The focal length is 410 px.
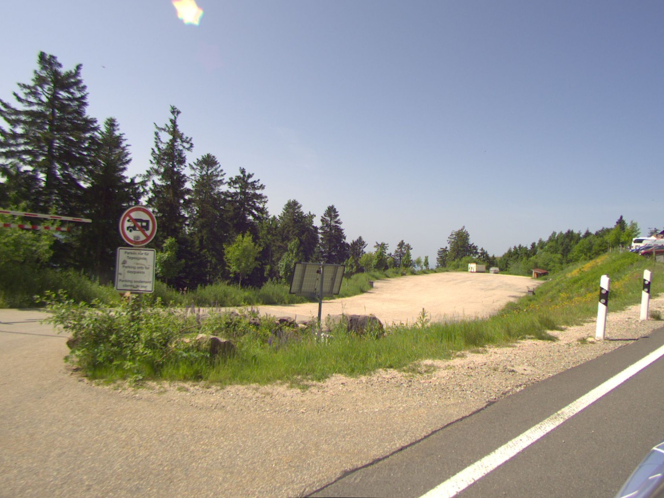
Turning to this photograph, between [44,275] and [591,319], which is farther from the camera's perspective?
[44,275]

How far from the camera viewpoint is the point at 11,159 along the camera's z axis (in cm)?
3844

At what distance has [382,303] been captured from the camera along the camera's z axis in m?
39.9

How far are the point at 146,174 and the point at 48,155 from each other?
11.8 metres

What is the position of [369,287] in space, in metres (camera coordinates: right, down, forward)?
(5.18, 5.13, 56.45)

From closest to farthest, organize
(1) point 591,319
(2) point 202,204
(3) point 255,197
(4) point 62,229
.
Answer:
(1) point 591,319
(4) point 62,229
(2) point 202,204
(3) point 255,197

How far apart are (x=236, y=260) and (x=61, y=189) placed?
934 inches

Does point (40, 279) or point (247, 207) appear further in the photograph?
point (247, 207)

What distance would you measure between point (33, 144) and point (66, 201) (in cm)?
534

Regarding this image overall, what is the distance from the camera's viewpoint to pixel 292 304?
3186 cm

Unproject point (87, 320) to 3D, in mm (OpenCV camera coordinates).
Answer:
(-3431, 965, 5822)

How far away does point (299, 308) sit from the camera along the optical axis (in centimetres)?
2880

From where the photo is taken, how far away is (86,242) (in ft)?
132

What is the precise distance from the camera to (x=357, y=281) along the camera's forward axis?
2239 inches

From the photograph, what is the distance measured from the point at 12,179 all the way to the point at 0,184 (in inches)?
42.6

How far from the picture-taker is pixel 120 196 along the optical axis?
39.7 metres

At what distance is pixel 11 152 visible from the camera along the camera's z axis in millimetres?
39822

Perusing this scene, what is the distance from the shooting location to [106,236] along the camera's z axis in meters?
44.3

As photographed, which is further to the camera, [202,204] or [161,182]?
[202,204]

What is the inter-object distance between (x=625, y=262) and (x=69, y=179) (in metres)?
55.4

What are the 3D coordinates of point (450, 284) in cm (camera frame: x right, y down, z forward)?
(2057, 590, 7112)

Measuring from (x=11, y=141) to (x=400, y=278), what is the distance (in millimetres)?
59574

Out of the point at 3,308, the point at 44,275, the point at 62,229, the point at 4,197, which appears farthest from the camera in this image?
the point at 4,197
